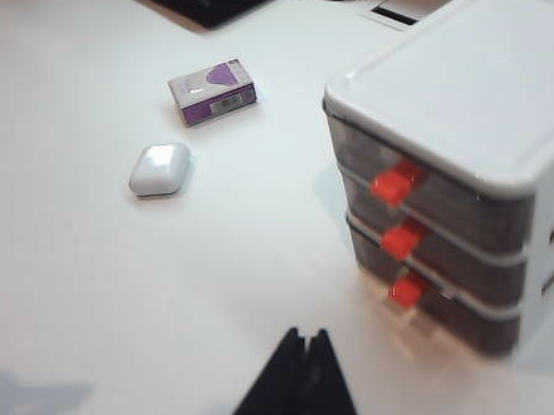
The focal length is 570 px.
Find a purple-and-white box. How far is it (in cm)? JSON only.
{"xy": [206, 94], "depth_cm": 55.8}
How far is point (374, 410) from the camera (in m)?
0.331
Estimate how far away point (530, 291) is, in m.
0.315
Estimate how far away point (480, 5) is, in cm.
36.7
